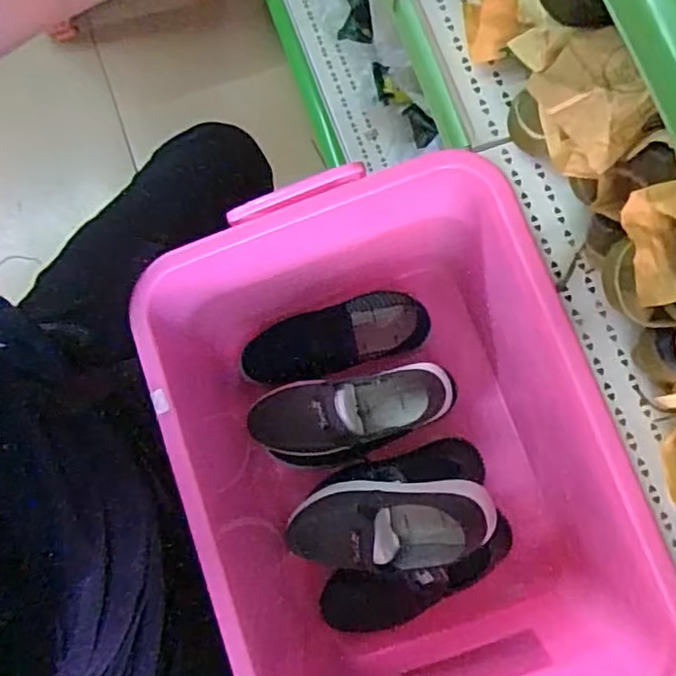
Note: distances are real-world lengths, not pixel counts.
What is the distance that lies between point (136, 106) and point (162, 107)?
50 mm

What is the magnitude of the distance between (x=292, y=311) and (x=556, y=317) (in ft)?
1.25

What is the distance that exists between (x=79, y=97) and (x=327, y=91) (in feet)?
1.58

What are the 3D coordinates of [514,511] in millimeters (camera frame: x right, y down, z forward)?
(238, 234, 862)

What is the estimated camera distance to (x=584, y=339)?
1.981ft

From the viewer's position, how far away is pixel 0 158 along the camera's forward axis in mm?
1180

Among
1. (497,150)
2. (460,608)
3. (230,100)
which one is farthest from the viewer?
(230,100)

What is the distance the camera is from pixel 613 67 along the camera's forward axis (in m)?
0.47

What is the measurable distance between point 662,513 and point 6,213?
1.17 meters

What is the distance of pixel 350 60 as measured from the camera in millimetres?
1041

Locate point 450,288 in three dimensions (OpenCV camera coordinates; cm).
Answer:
(15.2, -6.7, 86.3)

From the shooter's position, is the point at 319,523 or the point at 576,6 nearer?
the point at 576,6

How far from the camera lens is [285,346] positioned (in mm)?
871

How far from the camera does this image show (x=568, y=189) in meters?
0.62

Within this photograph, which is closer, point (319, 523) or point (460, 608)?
point (319, 523)

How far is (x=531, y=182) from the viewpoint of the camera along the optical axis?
63.5 centimetres

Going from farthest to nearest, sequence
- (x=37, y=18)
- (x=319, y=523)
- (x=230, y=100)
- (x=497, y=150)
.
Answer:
(x=230, y=100), (x=319, y=523), (x=497, y=150), (x=37, y=18)

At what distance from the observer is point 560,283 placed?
1.993 ft

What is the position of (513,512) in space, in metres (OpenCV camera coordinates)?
(0.237, 0.236, 0.863)

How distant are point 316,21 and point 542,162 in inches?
24.44

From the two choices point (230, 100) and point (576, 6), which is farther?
point (230, 100)

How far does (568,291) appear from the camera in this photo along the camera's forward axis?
0.61 metres

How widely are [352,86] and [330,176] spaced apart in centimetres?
50.3
